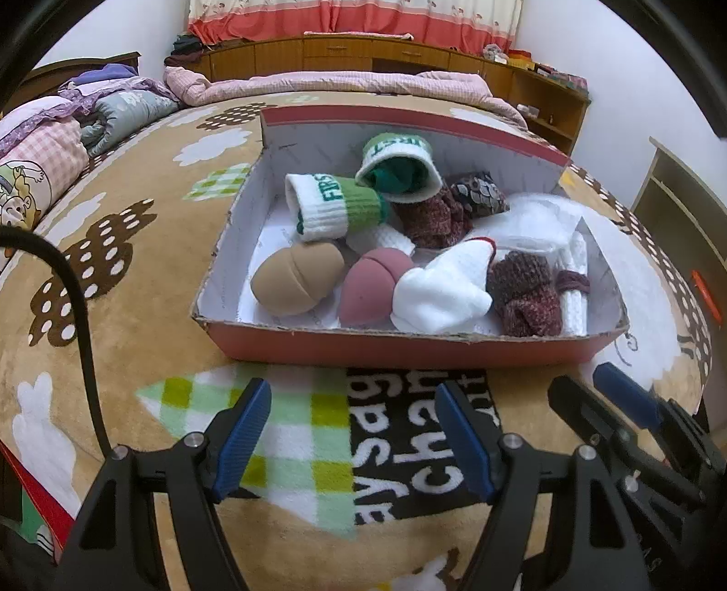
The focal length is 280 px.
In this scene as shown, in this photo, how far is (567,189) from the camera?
384mm

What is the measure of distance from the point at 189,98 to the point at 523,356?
4.399 feet

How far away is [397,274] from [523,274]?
0.080 metres

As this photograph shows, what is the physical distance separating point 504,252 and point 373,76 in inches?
40.78

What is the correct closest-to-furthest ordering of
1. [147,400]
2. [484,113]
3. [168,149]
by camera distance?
1. [147,400]
2. [168,149]
3. [484,113]

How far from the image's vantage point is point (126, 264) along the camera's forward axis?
0.632ft

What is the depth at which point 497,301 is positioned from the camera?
0.564 ft

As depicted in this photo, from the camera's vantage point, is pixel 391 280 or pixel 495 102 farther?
pixel 495 102

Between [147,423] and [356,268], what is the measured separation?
15.9 centimetres

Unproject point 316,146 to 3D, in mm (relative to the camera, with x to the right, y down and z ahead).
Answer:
(-37, -123, 205)

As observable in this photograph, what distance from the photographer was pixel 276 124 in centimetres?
18.3

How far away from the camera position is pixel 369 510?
0.113 metres

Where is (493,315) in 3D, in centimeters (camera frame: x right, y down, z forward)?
(9.1, 1.3, 18.0)

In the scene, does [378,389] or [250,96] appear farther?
[250,96]

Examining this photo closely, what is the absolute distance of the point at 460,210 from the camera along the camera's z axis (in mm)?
202

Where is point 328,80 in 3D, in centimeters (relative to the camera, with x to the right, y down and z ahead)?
(-11.3, -77.9, 78.6)

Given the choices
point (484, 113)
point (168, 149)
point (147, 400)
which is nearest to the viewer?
point (147, 400)

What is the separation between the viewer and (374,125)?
19.0 centimetres

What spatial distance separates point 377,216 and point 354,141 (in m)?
0.088

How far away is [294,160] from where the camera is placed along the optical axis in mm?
214

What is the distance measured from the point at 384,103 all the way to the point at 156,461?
85.2cm

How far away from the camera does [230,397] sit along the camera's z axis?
137 mm

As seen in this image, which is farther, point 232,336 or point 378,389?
point 378,389
